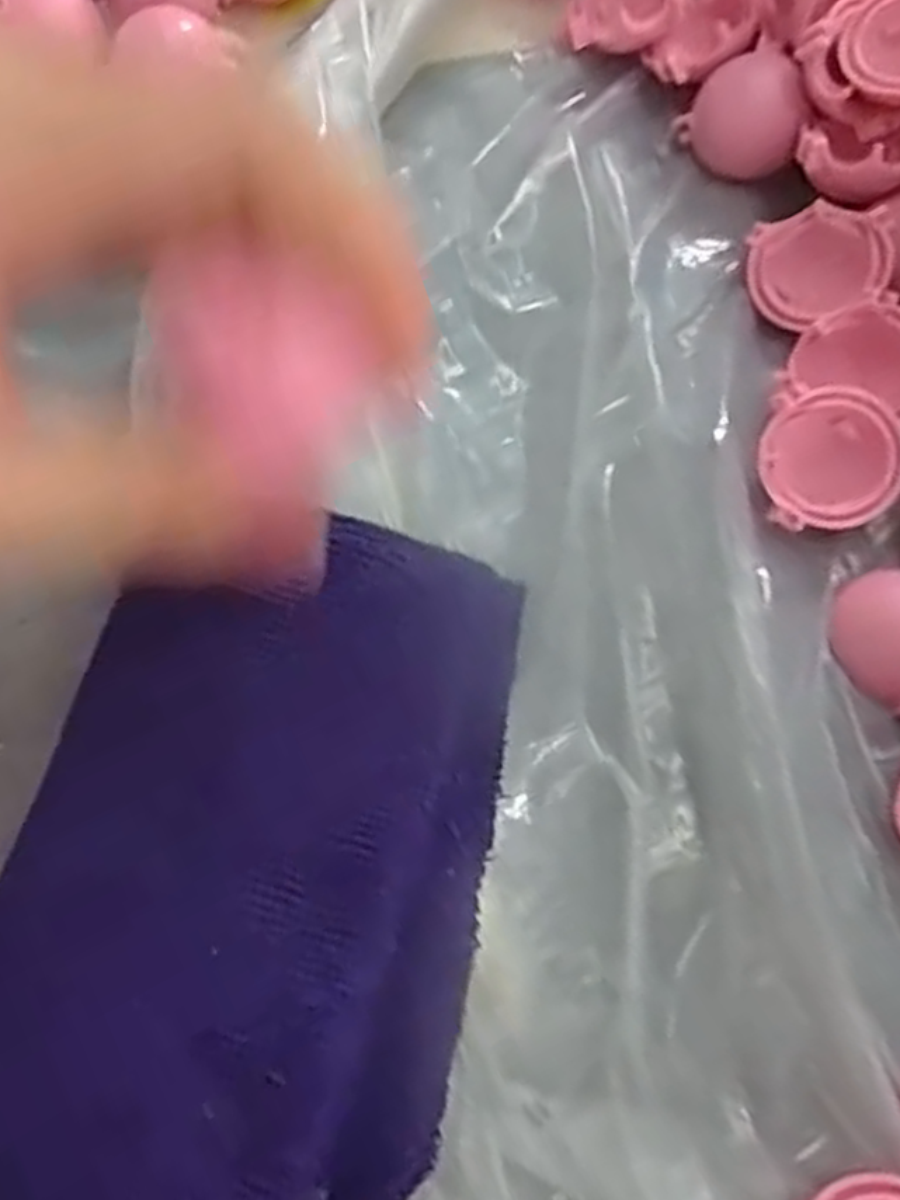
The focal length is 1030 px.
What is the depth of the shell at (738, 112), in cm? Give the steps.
Edges: (760, 44), (760, 179)
True span ≈ 3.4 cm
Apparent span = 179 - 44 = 135 px
Depth = focal length · true span / apparent span = 1030 · 3.4 / 135 = 25.9 cm
